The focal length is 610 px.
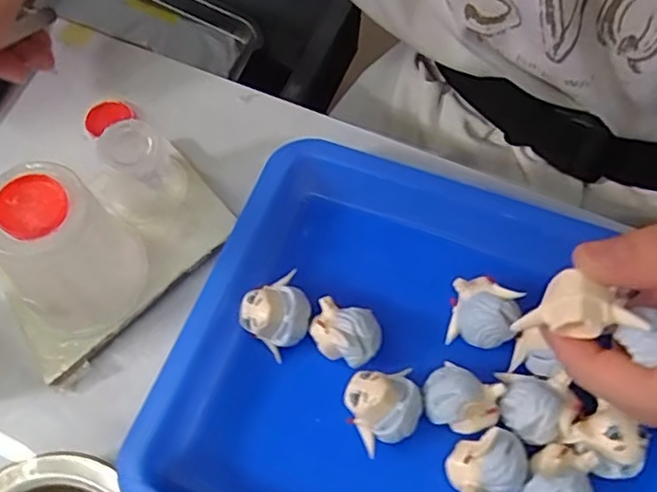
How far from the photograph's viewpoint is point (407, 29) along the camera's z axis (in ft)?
1.137

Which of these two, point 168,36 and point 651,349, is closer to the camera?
point 651,349

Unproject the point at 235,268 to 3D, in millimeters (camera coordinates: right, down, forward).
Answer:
(-39, 10, 254)

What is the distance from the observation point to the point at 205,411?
0.813 feet

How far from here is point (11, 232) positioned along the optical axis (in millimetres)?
208

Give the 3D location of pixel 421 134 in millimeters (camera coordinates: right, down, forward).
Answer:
(58, -70, 388)

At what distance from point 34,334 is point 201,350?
77 millimetres

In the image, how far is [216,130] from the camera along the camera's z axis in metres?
0.315

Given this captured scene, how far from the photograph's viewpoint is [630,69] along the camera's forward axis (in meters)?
0.275

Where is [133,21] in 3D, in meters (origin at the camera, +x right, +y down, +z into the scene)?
(-0.224, -0.257, 0.685)

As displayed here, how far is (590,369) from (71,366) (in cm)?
19.6

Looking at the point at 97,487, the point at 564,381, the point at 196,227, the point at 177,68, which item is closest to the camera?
the point at 97,487

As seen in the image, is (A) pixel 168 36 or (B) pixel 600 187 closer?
(B) pixel 600 187

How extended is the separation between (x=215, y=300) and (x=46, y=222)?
7.2cm

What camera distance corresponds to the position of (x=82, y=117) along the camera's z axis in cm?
31.2

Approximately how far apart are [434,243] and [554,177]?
0.374ft

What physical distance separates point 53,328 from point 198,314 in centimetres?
6.5

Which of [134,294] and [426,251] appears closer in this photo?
[134,294]

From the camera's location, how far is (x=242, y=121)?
0.317 meters

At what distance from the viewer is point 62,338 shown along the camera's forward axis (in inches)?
9.89

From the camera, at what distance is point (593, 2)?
0.258m

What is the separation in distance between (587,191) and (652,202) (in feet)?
0.110

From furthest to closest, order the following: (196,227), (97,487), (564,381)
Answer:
(196,227) > (564,381) > (97,487)
